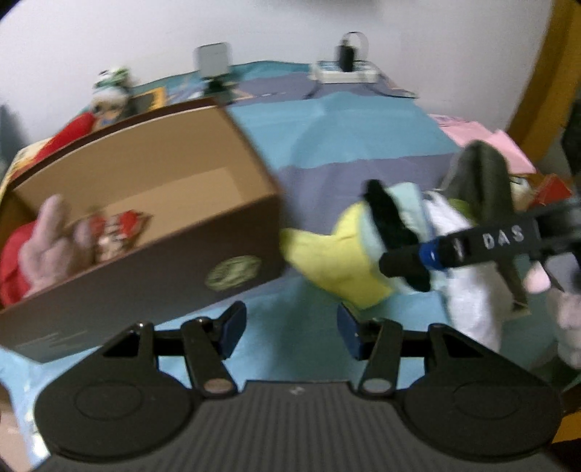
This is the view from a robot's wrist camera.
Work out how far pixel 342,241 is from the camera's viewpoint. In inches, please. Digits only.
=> 10.2
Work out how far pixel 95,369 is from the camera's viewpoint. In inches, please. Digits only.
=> 2.1
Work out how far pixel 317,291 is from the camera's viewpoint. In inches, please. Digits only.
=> 10.1
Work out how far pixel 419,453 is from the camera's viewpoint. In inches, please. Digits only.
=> 1.4
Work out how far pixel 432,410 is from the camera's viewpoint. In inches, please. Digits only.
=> 1.8
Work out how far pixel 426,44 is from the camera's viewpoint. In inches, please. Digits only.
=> 24.6
